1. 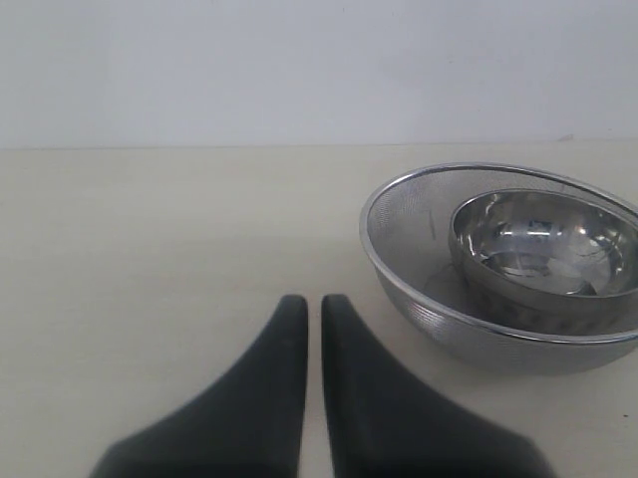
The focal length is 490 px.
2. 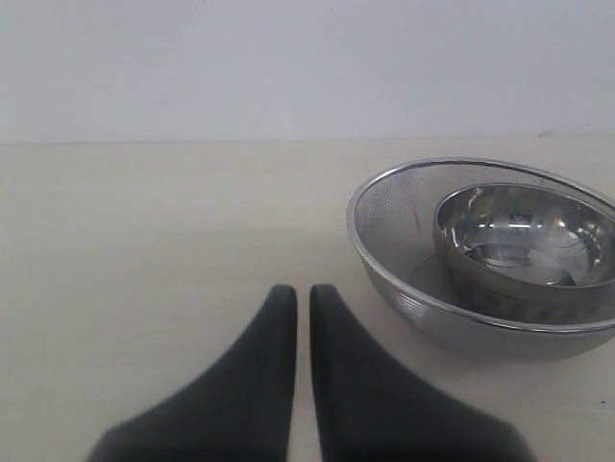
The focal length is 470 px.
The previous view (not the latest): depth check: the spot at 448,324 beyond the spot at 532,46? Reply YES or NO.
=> NO.
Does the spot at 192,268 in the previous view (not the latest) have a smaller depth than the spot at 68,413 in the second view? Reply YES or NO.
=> NO.
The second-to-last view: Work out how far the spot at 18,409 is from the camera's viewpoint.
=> 31.5 cm.
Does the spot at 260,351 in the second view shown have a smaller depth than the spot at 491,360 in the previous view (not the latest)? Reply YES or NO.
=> YES.
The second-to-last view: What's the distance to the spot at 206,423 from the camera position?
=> 6.1 cm.
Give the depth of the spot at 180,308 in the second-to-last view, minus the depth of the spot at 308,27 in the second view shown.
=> -20.1 cm.
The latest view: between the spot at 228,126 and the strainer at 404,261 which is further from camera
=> The spot at 228,126.
